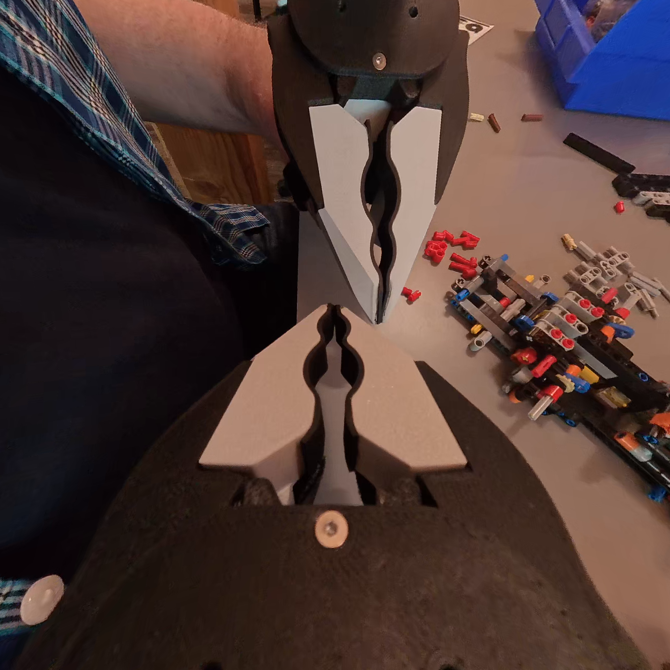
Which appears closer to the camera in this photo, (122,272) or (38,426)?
(38,426)

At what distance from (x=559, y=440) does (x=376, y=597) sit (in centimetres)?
19.7

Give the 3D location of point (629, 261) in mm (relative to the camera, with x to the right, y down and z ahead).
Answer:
(252, -63, 241)

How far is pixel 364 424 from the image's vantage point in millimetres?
73

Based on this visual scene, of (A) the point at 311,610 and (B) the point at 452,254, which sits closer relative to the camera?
(A) the point at 311,610

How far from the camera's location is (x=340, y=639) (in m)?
0.04

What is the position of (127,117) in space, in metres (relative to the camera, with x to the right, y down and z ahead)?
(-0.115, -0.120, 0.156)

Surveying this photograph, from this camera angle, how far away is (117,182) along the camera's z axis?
14.1 cm

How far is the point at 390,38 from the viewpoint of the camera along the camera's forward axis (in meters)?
0.12

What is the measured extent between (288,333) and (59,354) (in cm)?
9.4

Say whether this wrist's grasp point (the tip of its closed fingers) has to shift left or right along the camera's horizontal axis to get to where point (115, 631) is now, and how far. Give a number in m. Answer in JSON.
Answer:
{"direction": "left", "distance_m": 0.031}

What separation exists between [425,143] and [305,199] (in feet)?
0.21

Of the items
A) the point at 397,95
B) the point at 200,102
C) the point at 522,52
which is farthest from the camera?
the point at 522,52

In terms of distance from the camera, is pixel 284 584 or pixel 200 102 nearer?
pixel 284 584

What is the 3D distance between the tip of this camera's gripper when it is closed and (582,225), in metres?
0.26

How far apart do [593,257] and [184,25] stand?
1.124ft

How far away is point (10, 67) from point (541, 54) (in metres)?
0.55

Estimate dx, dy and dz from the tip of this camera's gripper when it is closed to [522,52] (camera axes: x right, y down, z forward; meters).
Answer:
(0.247, -0.358, 0.218)

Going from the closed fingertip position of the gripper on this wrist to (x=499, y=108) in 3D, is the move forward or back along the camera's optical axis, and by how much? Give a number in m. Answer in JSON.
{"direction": "forward", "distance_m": 0.167}

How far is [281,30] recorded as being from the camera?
0.11m

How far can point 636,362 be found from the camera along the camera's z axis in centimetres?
20.4

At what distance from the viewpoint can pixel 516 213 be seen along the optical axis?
257 millimetres

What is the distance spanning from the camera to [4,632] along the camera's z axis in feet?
0.27

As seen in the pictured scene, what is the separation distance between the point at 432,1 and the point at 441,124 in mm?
43

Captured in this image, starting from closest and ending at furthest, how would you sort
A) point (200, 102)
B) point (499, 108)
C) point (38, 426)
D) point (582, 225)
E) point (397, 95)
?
1. point (38, 426)
2. point (397, 95)
3. point (200, 102)
4. point (582, 225)
5. point (499, 108)

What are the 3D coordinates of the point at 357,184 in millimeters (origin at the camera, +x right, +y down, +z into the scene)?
(11, -69, 129)

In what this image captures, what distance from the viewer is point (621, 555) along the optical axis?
0.16 metres
